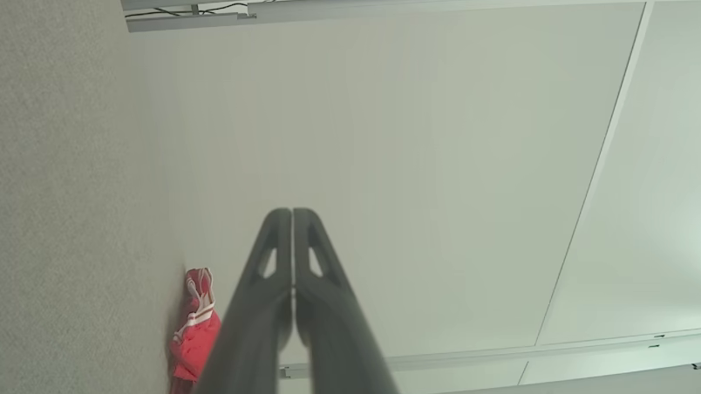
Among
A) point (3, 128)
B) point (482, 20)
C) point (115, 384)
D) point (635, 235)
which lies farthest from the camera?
point (635, 235)

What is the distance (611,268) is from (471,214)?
0.967 feet

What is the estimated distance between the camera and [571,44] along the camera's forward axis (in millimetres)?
576

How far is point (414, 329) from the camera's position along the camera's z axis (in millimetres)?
779

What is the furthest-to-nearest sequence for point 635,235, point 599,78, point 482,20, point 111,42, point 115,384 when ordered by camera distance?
point 635,235 > point 599,78 > point 482,20 > point 111,42 > point 115,384

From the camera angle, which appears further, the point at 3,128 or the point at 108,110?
the point at 108,110

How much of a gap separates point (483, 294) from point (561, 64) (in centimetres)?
38.9

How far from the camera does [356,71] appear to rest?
1.798ft

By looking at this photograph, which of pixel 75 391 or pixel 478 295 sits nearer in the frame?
pixel 75 391

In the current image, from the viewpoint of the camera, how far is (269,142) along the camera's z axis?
576 millimetres

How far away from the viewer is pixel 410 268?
2.336 feet

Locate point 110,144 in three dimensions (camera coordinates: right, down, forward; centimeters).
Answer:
(-21.0, -4.6, 34.9)

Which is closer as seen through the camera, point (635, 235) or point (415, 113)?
point (415, 113)

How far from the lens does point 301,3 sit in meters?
0.520

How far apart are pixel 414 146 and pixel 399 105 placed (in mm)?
65

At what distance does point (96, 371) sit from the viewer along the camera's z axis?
0.956ft

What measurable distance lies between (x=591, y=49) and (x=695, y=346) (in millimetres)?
714

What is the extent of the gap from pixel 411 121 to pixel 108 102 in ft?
1.250

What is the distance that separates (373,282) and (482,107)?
1.053 feet

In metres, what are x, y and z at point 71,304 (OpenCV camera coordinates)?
(-0.187, 0.073, 0.264)

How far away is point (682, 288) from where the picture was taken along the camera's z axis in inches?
32.52

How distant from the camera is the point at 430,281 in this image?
2.397ft

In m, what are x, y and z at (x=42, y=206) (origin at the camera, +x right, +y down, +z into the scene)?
(-0.190, 0.006, 0.240)
